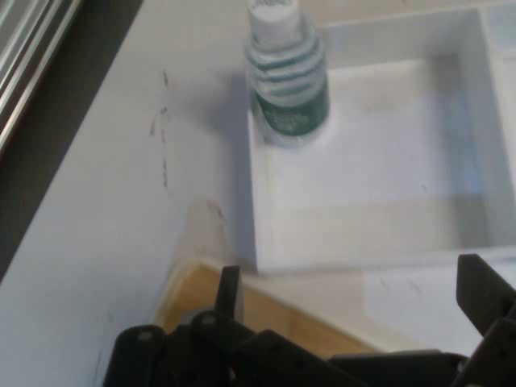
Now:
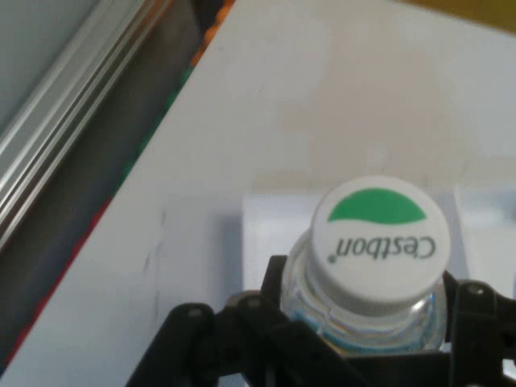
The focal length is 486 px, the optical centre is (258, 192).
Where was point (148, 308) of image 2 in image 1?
[157, 177]
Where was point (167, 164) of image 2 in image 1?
[166, 26]
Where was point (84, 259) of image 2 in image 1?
[87, 132]
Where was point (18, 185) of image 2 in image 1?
[16, 66]
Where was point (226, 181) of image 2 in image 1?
[232, 40]
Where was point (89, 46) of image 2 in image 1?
out of view
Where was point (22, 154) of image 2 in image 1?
[17, 33]
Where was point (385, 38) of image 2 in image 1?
out of view
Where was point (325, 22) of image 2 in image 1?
out of view
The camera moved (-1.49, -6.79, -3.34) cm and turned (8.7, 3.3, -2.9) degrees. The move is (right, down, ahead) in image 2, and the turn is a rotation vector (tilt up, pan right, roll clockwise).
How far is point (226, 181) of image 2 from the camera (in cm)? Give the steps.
In image 1: (232, 40)
Lens distortion: small
Without the rotation = (232, 40) rotated by (-8.7, -3.3, 2.9) degrees = (211, 116)
Parallax in y = 116 - 181 = -65 px
Pixels from centre = 116 - 192 = -76 px
Depth = (focal length · move down - pixels from centre · move ahead) / parallax = (486 · (-6.79) - (-76) · (-3.34)) / (-65) = (-3299.94 - 253.84) / (-65) = -3553.78 / (-65) = 54.7 cm
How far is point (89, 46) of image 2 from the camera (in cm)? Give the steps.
In image 1: out of view, so can't triangulate
Estimated depth ≈ 67.8 cm
